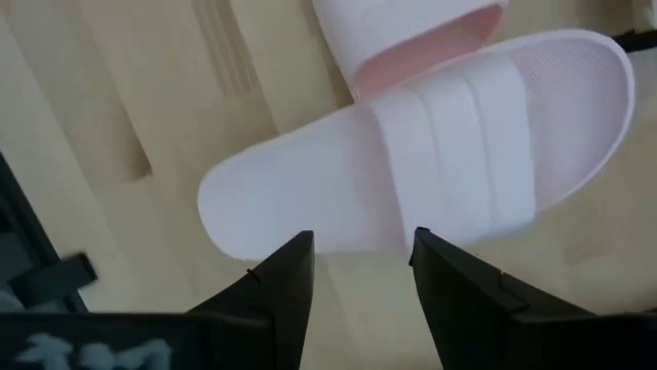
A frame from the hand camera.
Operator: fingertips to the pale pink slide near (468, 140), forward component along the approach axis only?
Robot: 0.062 metres
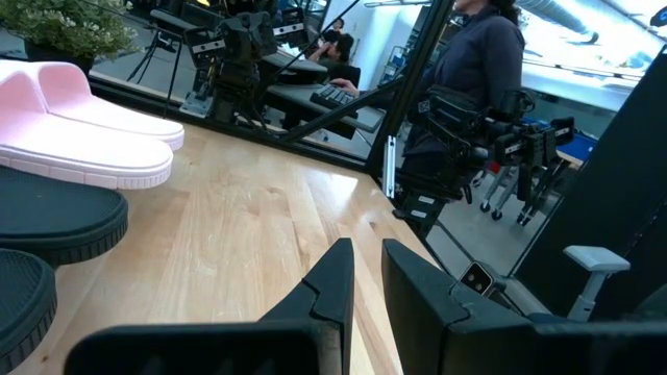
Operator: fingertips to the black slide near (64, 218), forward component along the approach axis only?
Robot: 0.095 metres
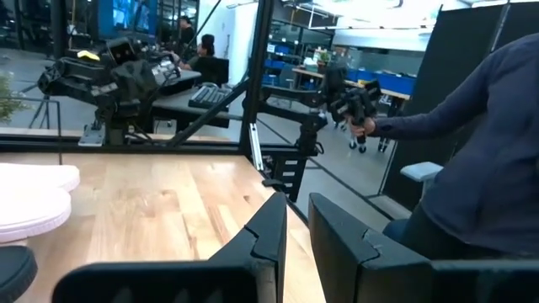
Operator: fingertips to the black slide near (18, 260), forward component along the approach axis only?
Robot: 0.112 metres
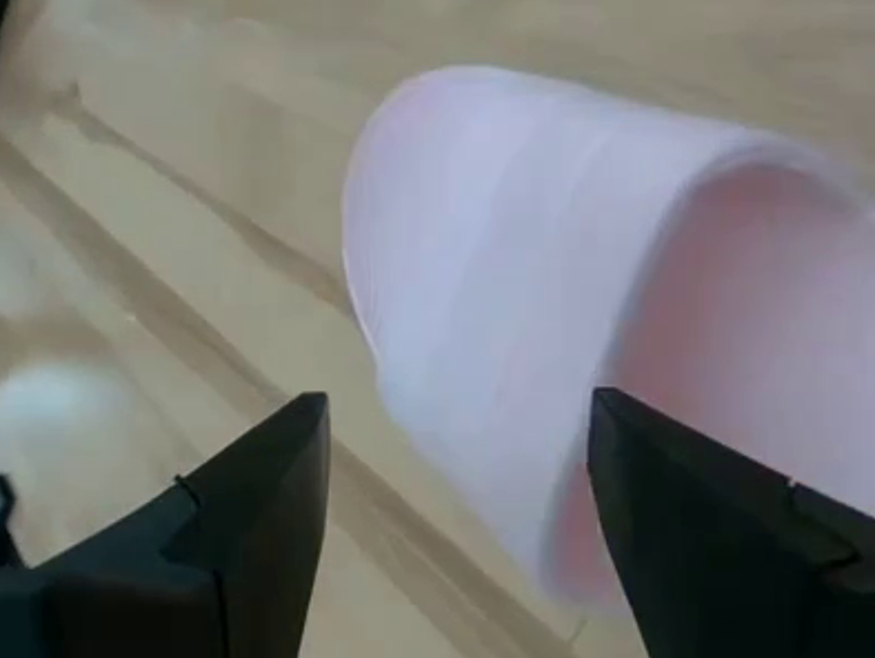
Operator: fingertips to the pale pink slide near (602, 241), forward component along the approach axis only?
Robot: 0.026 metres
